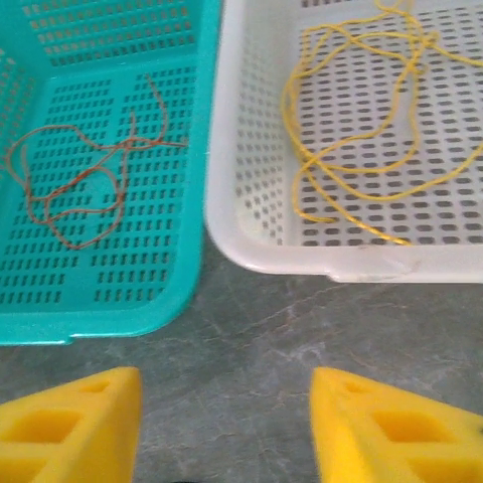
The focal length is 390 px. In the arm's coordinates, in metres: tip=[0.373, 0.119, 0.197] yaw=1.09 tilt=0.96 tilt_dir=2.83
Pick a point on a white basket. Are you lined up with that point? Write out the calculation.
White basket: pixel (475, 226)
Spot straight below the gripper: (292, 424)
Gap right in the picture ≈ 0.137 m
Gap up in the picture ≈ 0.123 m
Picture right, in the arm's axes = (cos(yaw), sin(yaw)) = (cos(1.09), sin(1.09)) = (0.462, 0.887)
Picture up, in the arm's axes = (-sin(yaw), cos(yaw)) = (-0.887, 0.462)
Move = gap right · picture right + gap up · picture up = 0.137 · (0.462, 0.887) + 0.123 · (-0.887, 0.462) = (-0.046, 0.178) m
New position = tip + move = (0.373, 0.119) + (-0.046, 0.178) = (0.327, 0.297) m
Distance to move = √((-0.046)² + 0.178²) = 0.184 m
Lined up (within 0.02 m)? 0.184 ≥ 0.02, so no
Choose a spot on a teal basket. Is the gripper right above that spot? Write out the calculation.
Teal basket: pixel (10, 67)
Spot straight below the gripper: (292, 424)
Gap right in the picture ≈ -0.258 m
Gap up in the picture ≈ 0.332 m
Picture right, in the arm's axes = (cos(yaw), sin(yaw)) = (cos(1.09), sin(1.09)) = (0.462, 0.887)
Picture up, in the arm's axes = (-sin(yaw), cos(yaw)) = (-0.887, 0.462)
Move = gap right · picture right + gap up · picture up = -0.258 · (0.462, 0.887) + 0.332 · (-0.887, 0.462) = (-0.414, -0.075) m
New position = tip + move = (0.373, 0.119) + (-0.414, -0.075) = (-0.041, 0.044) m
Distance to move = √((-0.414)² + (-0.075)²) = 0.421 m
Lined up (within 0.02 m)? 0.421 ≥ 0.02, so no
